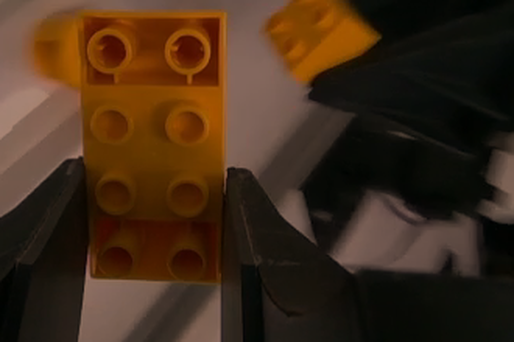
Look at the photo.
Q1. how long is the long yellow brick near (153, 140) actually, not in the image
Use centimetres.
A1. Approximately 6.0 cm

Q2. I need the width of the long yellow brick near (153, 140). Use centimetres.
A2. Approximately 3.1 cm

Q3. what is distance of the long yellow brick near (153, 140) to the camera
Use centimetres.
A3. Approximately 13.5 cm

